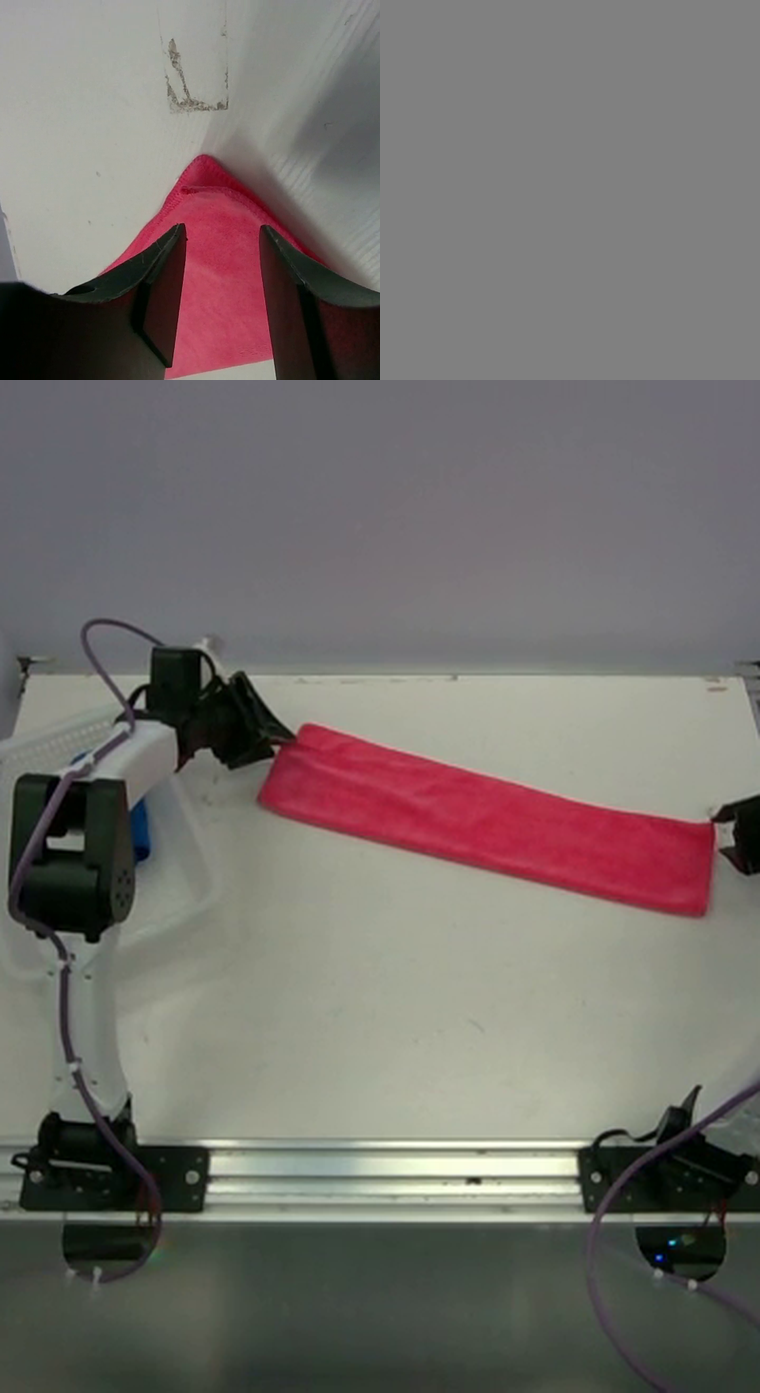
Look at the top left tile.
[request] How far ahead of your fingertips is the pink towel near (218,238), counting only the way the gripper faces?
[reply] 1.3 in
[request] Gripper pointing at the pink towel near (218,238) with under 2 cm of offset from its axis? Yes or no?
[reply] no
